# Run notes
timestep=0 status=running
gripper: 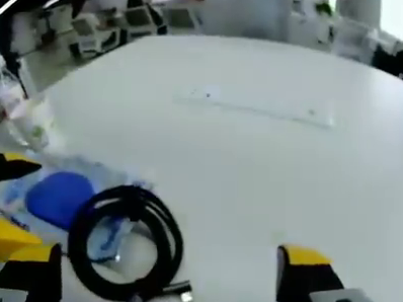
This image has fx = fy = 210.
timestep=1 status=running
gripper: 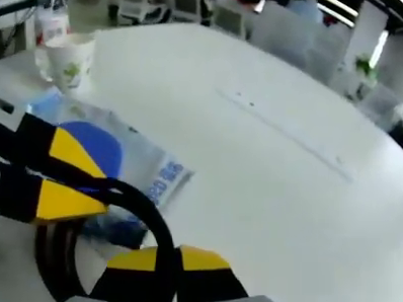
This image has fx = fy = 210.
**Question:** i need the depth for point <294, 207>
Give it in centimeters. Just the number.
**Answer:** 23.2

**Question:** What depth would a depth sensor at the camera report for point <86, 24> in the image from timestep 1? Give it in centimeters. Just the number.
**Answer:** 295.6

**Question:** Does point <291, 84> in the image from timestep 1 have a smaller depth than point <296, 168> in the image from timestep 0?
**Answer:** No.

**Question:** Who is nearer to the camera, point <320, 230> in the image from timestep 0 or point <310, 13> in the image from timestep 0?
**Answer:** point <320, 230> in the image from timestep 0

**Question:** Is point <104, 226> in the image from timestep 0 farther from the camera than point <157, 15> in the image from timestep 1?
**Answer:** No.

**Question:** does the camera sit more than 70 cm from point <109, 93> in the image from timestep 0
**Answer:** No.

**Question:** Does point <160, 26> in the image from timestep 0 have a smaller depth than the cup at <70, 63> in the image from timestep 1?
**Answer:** No.

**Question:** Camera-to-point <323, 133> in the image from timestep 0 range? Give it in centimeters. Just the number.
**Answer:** 30.7

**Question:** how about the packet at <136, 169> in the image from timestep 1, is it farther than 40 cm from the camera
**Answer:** No.

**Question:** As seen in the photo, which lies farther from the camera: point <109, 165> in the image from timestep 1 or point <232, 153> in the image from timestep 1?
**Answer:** point <232, 153> in the image from timestep 1

